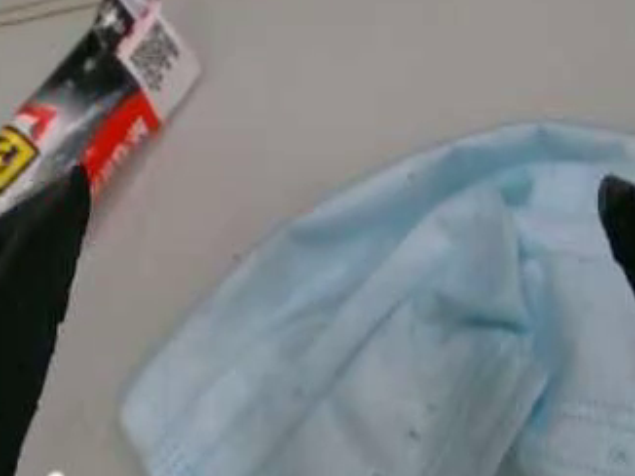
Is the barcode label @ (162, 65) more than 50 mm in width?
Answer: No
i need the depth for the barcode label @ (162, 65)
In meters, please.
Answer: The depth is 0.229 m.
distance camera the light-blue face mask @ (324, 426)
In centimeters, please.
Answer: Maybe 16.3 cm.
